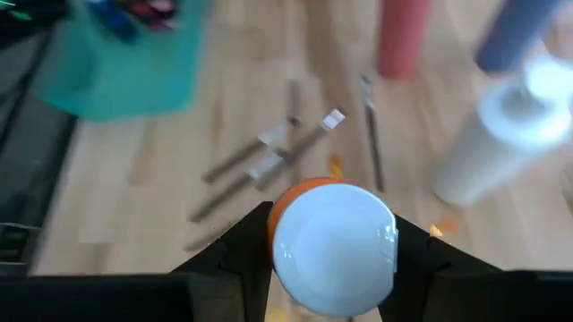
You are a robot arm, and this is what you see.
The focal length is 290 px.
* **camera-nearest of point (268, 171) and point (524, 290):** Point (524, 290).
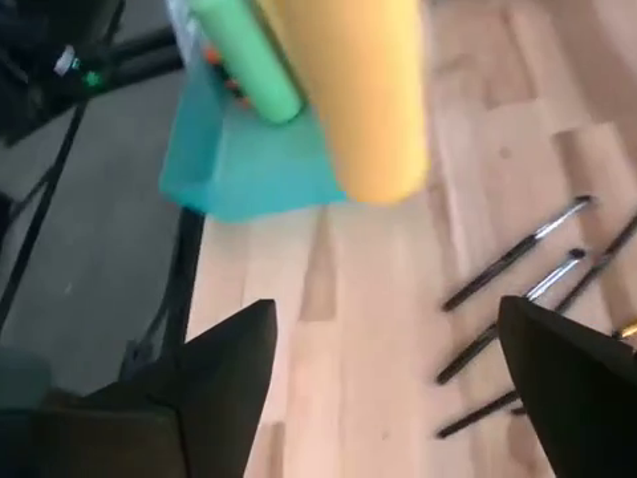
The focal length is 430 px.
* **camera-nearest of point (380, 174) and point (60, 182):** Point (380, 174).
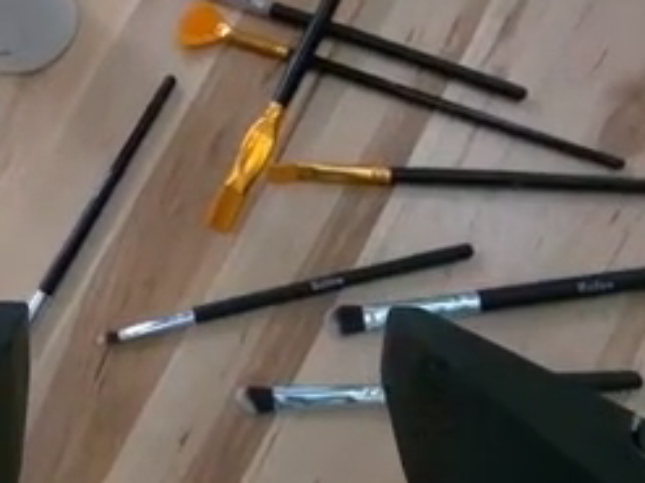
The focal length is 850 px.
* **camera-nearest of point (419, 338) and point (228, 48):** Point (419, 338).
